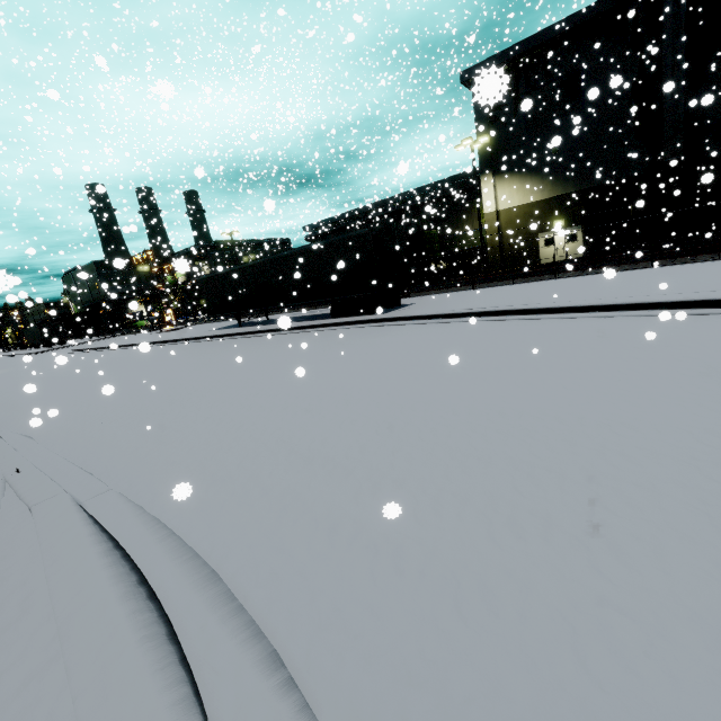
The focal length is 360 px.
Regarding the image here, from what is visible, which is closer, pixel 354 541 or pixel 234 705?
pixel 234 705

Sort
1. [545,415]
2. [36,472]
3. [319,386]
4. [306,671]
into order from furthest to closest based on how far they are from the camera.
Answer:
[319,386] → [36,472] → [545,415] → [306,671]

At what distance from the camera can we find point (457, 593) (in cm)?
226

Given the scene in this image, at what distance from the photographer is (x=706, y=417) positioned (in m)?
3.66

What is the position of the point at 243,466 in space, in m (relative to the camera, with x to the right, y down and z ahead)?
(-1.46, 1.33, 4.51)

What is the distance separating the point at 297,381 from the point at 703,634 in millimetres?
7187

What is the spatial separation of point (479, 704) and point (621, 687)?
65 cm

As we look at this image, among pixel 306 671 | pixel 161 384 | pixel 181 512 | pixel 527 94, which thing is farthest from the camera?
pixel 527 94

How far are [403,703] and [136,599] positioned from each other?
175cm

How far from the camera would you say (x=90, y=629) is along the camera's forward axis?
2.13 m

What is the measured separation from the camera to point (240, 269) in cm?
2145

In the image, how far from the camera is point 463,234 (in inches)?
1359

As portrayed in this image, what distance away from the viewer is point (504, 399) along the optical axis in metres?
5.03

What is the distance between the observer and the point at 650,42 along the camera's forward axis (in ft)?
74.0

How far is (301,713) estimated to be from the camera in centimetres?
173

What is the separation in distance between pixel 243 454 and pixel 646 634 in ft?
14.0

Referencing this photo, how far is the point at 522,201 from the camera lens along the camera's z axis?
29219mm

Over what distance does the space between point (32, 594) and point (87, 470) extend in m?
3.29

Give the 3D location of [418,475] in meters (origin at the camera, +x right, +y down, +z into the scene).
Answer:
(0.58, 1.15, 3.59)

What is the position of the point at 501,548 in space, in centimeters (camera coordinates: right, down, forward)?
(99, 131, 252)

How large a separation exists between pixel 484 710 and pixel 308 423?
418 centimetres

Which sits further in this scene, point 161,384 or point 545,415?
point 161,384

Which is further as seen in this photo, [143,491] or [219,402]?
[219,402]
